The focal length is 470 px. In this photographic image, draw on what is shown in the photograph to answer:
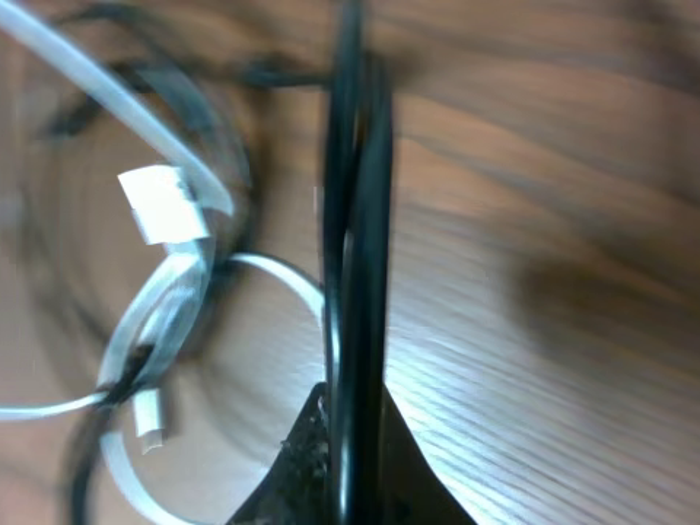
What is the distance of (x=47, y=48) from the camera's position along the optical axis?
230mm

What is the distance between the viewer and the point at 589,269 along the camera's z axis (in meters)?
0.13

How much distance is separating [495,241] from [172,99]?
5.57 inches

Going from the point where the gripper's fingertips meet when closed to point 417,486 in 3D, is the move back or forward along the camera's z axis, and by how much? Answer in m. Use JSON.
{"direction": "back", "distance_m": 0.037}

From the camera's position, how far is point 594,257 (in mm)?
127

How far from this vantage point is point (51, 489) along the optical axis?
225mm

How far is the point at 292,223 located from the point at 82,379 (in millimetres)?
133

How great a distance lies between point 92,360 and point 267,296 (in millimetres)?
102

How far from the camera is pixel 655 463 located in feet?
0.40

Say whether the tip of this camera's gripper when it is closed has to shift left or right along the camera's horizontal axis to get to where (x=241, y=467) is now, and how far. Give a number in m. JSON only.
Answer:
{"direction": "left", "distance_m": 0.038}

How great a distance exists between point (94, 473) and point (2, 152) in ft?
0.57

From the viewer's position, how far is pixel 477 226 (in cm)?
14.0

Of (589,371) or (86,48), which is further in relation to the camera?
(86,48)

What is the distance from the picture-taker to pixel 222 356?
180 mm

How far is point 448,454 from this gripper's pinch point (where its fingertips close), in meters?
0.06

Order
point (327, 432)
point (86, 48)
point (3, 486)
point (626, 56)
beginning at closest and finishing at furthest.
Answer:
point (327, 432) → point (626, 56) → point (86, 48) → point (3, 486)

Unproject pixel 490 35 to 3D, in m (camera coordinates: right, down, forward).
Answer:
(0.041, -0.067, 0.139)

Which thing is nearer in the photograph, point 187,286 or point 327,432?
point 327,432

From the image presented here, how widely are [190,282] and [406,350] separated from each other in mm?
92

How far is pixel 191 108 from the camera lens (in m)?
0.19

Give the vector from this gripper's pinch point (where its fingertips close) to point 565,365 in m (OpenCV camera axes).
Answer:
(0.061, -0.006, 0.035)

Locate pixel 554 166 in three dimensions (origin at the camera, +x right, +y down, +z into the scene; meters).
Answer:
(0.057, -0.026, 0.132)

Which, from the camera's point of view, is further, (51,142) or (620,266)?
(51,142)

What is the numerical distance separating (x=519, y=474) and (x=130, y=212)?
0.18 metres

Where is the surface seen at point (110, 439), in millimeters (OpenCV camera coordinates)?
(-107, 79, 207)

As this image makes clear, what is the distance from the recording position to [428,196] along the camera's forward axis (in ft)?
0.48

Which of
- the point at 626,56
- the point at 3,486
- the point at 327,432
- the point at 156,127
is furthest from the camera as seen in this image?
the point at 3,486
